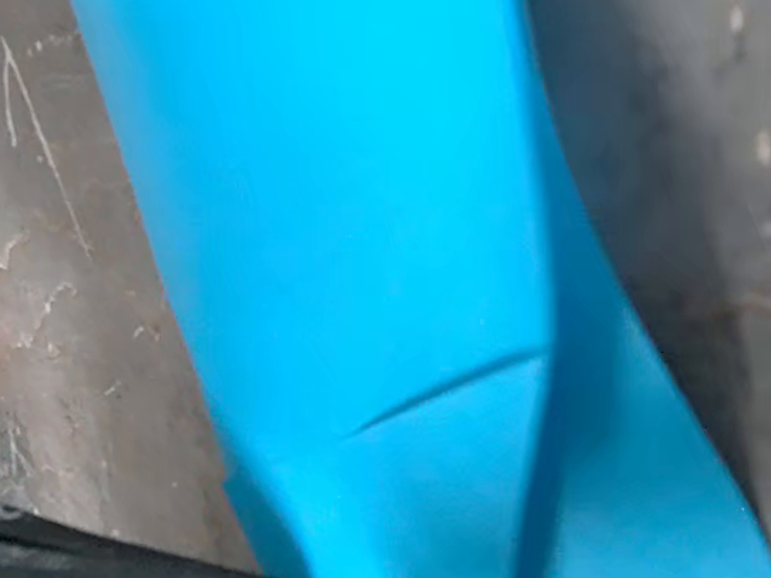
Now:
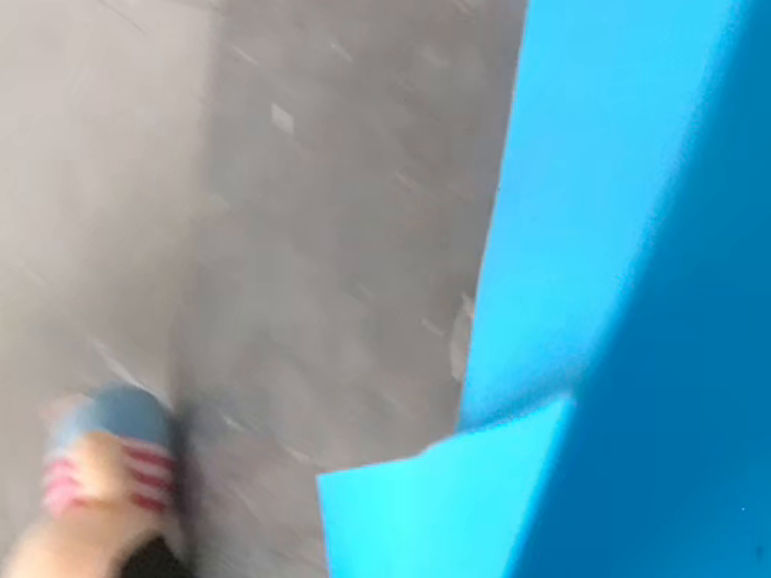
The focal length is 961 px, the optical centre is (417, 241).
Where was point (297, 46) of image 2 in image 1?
out of view
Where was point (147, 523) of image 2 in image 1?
out of view
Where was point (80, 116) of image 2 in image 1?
out of view
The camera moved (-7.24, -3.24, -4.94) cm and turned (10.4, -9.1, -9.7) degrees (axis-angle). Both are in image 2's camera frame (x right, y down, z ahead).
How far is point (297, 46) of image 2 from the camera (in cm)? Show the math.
Match in image 1: out of view, so can't triangulate
Estimated depth ≈ 46.4 cm
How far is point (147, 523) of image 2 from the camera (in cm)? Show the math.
Match in image 1: out of view, so can't triangulate
Estimated depth ≈ 53.9 cm
